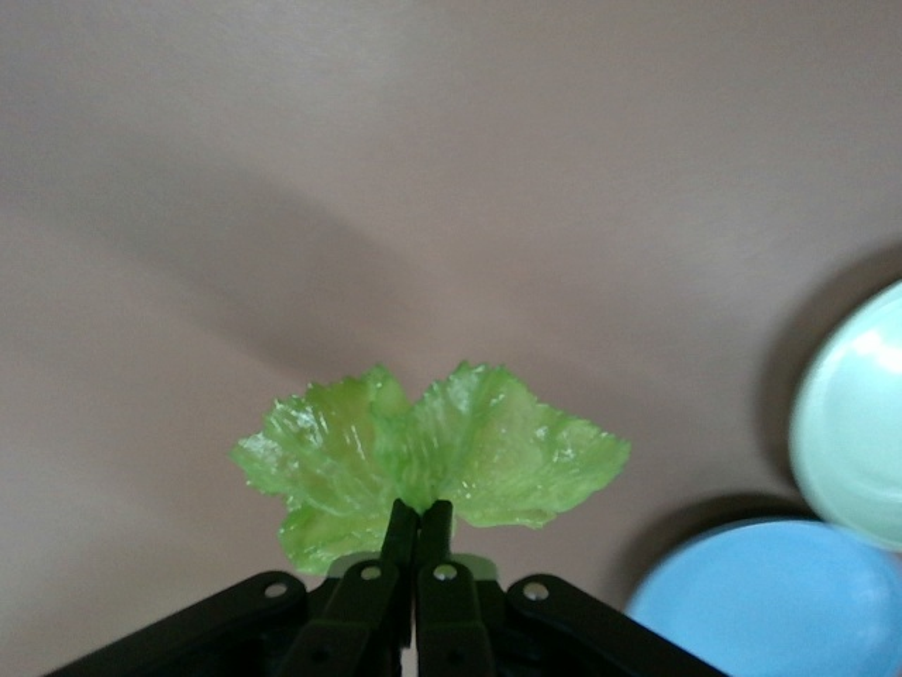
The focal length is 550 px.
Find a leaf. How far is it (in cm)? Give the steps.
Position in the image: (423, 460)
Edges: (256, 490), (585, 420)
Size in pixels = √((585 − 256)² + (490 − 420)²) = 336 px
Physical size ≈ 10.1 cm
Depth = focal length × physical size ÷ size in pixels = 550 × 10.1 ÷ 336 = 16.5 cm
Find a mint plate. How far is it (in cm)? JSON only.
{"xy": [851, 423], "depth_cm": 34.0}
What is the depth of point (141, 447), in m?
0.386
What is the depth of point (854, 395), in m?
0.335
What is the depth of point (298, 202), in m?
0.327
